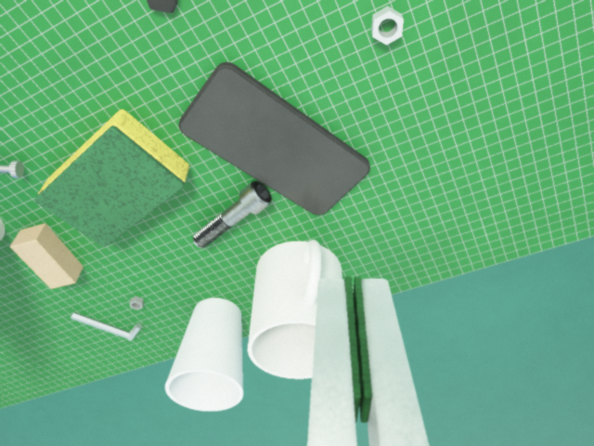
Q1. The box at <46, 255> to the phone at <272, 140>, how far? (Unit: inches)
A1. 9.5 in.

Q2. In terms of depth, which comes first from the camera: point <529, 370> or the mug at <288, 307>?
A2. The mug at <288, 307>.

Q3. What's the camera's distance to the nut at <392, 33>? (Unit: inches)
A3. 13.4 in.

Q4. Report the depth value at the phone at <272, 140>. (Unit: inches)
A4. 15.6 in.

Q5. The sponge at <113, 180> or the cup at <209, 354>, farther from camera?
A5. The cup.

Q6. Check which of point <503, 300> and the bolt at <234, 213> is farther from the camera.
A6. Point <503, 300>.

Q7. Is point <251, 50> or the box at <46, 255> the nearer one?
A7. Point <251, 50>.

